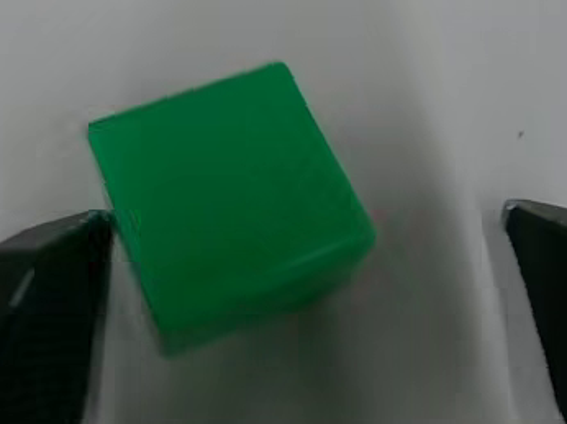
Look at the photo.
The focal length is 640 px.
(1) If you stretched a string from the surface at <205, 364> straight to the surface at <82, 315>, how long would it be in meters? Just the number.
Solution: 0.021
(2) If you stretched a string from the surface at <58, 97> straight to the surface at <12, 112>, how long would it be in meters? Just the number.
Solution: 0.009
(3) If you stretched a string from the surface at <89, 223> straight to the surface at <399, 102>, how long would it be in meters? Just the number.
Solution: 0.063
(4) How far is the surface at <58, 97> from where the picture was taken in meters? Just the number.
Solution: 0.117
(5) Is the separation between the surface at <12, 112> and the camera under 0.06m?
Solution: No.
(6) Estimate how far from the lens the surface at <82, 315> is. Use meters. Just the number.
Solution: 0.092
(7) What's the depth of the surface at <89, 223> in this frame in meters? Just the number.
Solution: 0.097
